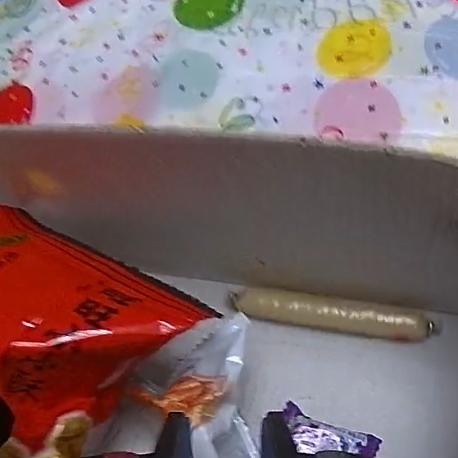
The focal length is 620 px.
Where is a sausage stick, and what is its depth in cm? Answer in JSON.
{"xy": [283, 306], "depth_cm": 25.9}
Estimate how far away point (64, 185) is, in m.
0.226
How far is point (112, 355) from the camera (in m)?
0.196
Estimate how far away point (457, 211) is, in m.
0.174
